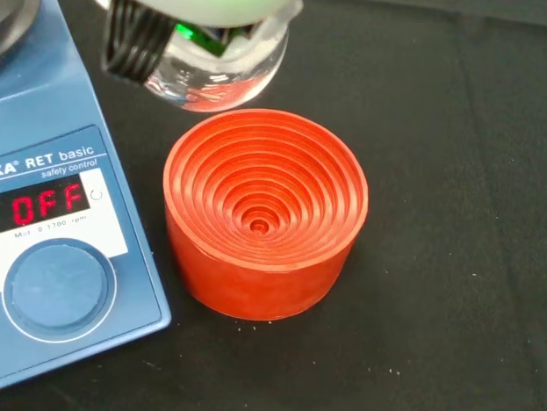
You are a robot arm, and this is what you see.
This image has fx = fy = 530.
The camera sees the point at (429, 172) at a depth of 0.328 metres.
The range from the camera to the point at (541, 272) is 0.295 metres.
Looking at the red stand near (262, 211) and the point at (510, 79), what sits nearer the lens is the red stand near (262, 211).
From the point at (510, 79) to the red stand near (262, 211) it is 0.229 metres.
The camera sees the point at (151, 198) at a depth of 0.291 metres.
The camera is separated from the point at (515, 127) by 0.362 metres.
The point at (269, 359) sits 0.246 metres from the camera.
